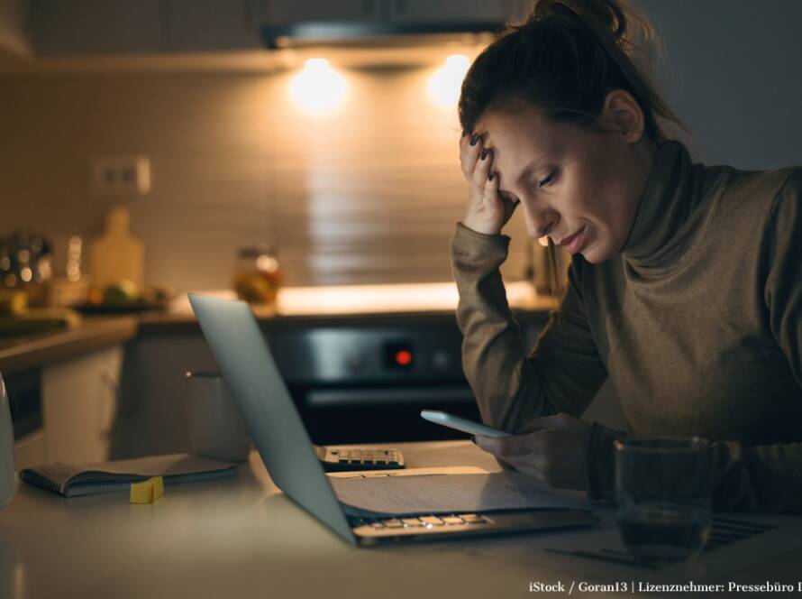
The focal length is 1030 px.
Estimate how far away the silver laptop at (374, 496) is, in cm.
91.4
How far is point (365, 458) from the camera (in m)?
1.225
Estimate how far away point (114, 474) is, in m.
1.162
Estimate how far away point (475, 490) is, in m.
1.008
